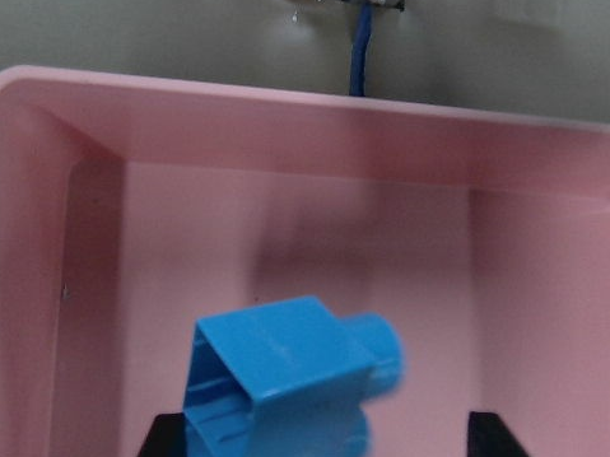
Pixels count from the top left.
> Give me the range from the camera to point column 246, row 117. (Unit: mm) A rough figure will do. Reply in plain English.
Depth: 220 mm.
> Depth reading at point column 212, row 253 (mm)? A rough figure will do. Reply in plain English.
Roughly 289 mm.
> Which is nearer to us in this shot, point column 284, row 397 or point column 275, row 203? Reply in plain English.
Point column 284, row 397 is in front.
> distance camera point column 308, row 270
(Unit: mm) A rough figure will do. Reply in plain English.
301 mm or so.
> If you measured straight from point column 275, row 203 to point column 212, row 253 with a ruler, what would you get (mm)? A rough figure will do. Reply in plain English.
It's about 41 mm.
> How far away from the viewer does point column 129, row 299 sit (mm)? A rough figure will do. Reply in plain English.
It's 280 mm away.
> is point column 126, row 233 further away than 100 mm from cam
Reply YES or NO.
YES
